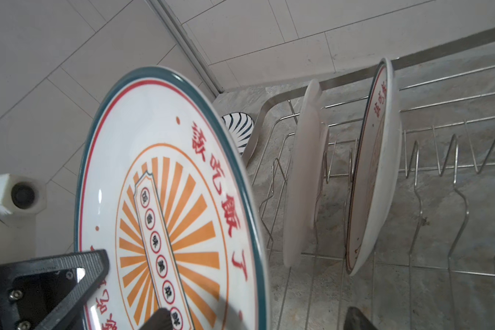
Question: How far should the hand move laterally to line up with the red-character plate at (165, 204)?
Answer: About 4.4 cm left.

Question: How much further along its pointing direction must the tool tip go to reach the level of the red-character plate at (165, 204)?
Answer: 5.2 cm in the pointing direction.

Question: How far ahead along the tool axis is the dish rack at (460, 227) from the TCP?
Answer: The dish rack at (460, 227): 14.0 cm.

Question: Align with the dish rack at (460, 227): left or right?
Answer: For the dish rack at (460, 227), it's right.

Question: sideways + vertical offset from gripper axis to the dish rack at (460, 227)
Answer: It's 21.6 cm right and 6.4 cm down in the gripper's frame.

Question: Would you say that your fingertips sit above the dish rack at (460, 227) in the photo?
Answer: No.

